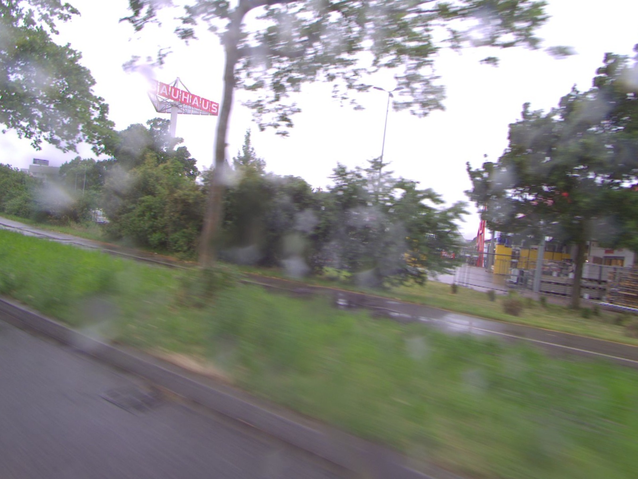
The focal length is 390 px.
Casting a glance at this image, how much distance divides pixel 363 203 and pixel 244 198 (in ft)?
16.5

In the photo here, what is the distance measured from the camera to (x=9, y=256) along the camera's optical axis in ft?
29.2

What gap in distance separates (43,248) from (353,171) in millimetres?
9153

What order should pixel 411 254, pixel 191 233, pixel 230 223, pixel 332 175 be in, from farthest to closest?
pixel 191 233 > pixel 230 223 > pixel 411 254 > pixel 332 175

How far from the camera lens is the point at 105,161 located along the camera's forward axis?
3096 cm

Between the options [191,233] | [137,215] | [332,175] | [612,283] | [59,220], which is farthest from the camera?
[59,220]

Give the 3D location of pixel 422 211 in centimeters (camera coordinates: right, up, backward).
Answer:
(368, 95, -1384)

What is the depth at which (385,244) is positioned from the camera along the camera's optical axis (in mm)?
13496

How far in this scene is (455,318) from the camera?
29.6ft

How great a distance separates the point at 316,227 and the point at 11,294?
375 inches

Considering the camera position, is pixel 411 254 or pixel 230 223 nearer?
pixel 411 254

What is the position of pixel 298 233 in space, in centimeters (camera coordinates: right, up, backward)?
(-72, 19, -1436)

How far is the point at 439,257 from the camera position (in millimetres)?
12720

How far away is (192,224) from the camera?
53.8ft

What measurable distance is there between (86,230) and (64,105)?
11.4 meters

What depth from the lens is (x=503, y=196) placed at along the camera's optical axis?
15.0 meters

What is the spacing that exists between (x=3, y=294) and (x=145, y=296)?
1.96 metres

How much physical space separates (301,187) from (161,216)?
7586 mm

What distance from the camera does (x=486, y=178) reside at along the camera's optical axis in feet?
50.1

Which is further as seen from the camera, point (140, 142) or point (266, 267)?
point (140, 142)

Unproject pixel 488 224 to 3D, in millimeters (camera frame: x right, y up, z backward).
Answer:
(7579, 633, -17183)

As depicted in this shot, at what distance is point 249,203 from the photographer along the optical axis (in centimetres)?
1488

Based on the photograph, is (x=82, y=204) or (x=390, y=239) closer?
(x=390, y=239)
